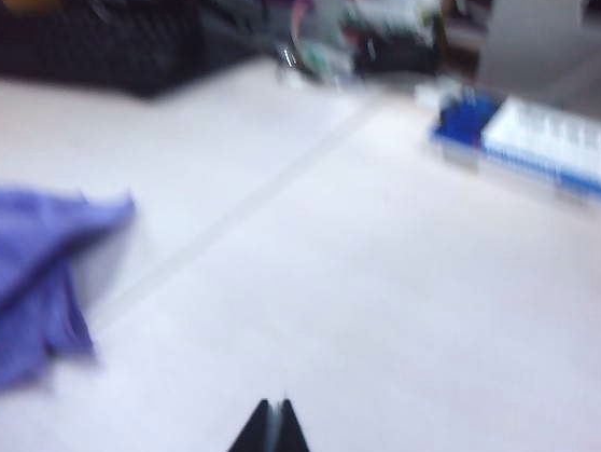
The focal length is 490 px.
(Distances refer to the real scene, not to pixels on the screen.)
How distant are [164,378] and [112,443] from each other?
0.047 meters

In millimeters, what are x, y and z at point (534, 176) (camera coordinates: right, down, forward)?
(224, -47, 461)

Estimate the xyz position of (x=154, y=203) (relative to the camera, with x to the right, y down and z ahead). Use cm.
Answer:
(-13.6, -2.1, 46.2)

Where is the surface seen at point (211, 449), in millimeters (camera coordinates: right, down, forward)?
(-51, 127, 286)

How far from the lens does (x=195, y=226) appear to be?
0.437m

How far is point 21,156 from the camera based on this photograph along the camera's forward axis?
52.2 cm

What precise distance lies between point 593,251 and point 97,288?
15.92 inches

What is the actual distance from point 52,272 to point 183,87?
0.358 metres

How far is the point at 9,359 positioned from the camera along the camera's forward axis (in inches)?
12.65

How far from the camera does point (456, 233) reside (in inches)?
16.84

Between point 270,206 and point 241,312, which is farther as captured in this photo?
point 270,206

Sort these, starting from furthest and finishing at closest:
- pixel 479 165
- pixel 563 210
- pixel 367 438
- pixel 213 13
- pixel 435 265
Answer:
pixel 213 13 → pixel 479 165 → pixel 563 210 → pixel 435 265 → pixel 367 438

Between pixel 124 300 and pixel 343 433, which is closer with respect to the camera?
pixel 343 433

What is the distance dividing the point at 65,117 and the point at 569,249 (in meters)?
0.555

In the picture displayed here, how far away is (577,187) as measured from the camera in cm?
44.4

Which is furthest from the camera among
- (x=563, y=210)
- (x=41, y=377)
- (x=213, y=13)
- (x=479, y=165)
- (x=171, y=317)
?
(x=213, y=13)

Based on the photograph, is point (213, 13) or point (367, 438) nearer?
point (367, 438)

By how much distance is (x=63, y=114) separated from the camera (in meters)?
0.590

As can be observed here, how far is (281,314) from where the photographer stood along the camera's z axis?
360mm

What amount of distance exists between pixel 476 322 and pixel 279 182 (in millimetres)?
230

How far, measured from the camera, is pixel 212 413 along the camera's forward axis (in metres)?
0.303

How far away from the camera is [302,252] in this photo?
0.409 m

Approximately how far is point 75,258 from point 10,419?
0.451 ft
